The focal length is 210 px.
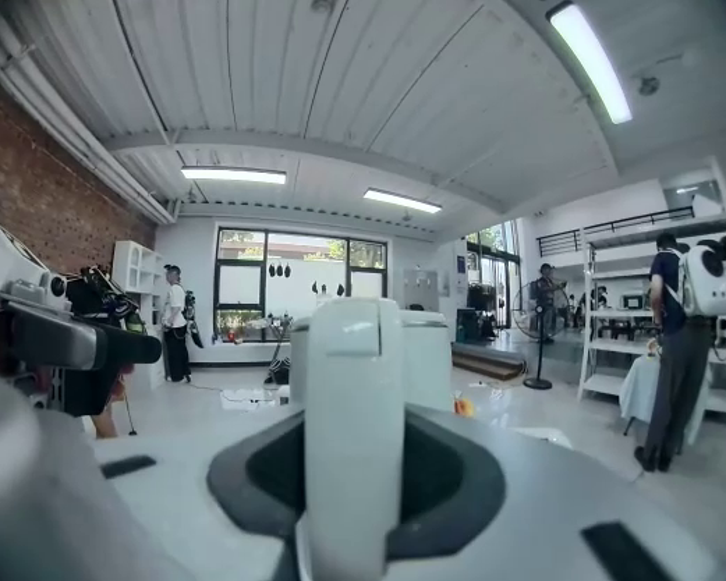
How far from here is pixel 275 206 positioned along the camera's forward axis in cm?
353.8

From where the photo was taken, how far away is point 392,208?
3.684 metres

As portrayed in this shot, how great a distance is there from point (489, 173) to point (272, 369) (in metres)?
4.016

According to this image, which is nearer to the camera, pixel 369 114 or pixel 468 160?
pixel 369 114

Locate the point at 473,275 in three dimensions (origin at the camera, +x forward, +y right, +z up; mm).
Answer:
(4944, 2759, 402)

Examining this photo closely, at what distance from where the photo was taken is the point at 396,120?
172.9cm

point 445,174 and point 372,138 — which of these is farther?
point 445,174

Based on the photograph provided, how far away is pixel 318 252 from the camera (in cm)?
413.9

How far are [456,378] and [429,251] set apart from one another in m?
2.940

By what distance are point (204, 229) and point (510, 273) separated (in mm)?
7065

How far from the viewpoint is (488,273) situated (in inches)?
195.94

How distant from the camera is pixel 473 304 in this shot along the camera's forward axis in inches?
189.63

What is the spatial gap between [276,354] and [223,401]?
132.5 centimetres

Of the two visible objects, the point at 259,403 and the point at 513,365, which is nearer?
the point at 259,403

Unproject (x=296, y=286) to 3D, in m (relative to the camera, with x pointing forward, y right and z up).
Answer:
(3.956, -1.288, 0.086)

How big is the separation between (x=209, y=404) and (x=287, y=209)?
331.0cm

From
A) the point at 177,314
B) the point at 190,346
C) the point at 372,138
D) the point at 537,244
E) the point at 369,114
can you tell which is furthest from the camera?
the point at 537,244

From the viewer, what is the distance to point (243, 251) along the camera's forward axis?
361.6 centimetres

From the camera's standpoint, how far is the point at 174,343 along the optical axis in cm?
237.1

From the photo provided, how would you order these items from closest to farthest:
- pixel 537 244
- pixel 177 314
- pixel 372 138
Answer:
pixel 372 138
pixel 177 314
pixel 537 244

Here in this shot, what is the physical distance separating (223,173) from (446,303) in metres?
4.374

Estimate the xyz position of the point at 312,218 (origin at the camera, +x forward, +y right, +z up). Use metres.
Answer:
(3.813, -0.939, 1.367)

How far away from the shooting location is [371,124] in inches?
70.84
